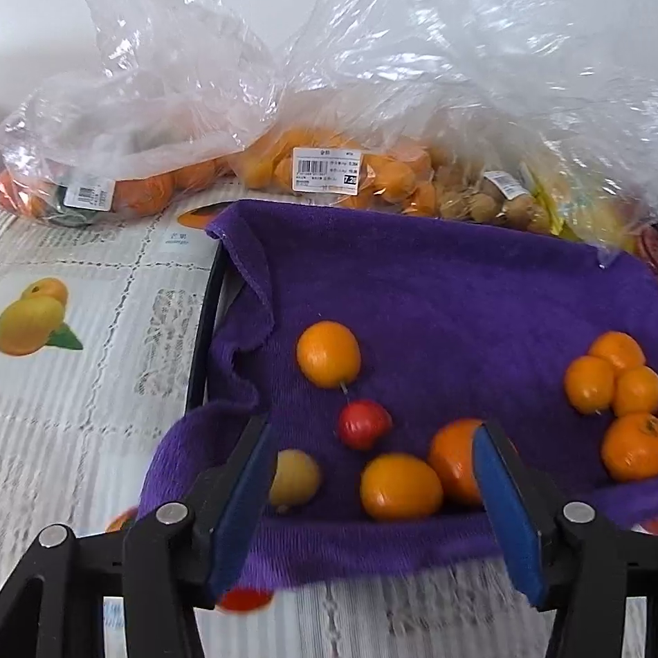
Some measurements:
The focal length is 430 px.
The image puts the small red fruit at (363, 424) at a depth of 190 mm.
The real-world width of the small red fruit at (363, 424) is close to 25 mm.
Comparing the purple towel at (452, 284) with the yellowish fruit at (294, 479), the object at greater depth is the purple towel.
